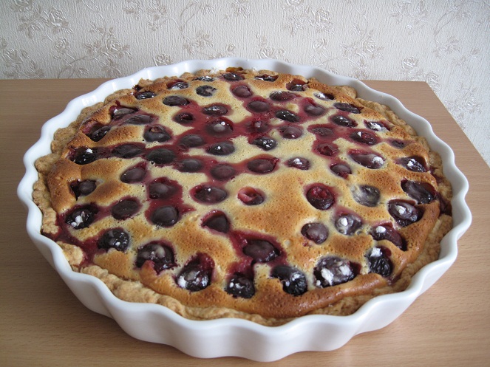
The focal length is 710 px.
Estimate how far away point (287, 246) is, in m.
0.441
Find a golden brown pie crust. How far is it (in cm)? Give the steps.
Location: (240, 215)
Opposite edges: (36, 192), (447, 210)
Size in the image = √((447 − 36)² + (210 − 192)²) = 411 px
Actual size ≈ 26.8 cm
Distance from the camera = focal length × actual size / size in the image = 710 × 26.8 / 411 = 46.3 cm
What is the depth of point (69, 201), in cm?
47.6
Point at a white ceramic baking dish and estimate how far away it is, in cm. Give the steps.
Location: (228, 327)
Opposite edges: (29, 231), (454, 261)
Size in the image = √((454 − 29)² + (261 − 231)²) = 426 px
Actual size ≈ 25.0 cm
Distance from the camera = focal length × actual size / size in the image = 710 × 25.0 / 426 = 41.7 cm
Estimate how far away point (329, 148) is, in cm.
51.4
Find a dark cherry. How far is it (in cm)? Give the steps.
Location: (156, 256)
Opposite edges: (137, 252), (174, 259)
Size in the image = √((174 − 137)² + (259 − 252)²) = 38 px
Actual size ≈ 2.3 cm
Distance from the camera = focal length × actual size / size in the image = 710 × 2.3 / 38 = 43.0 cm
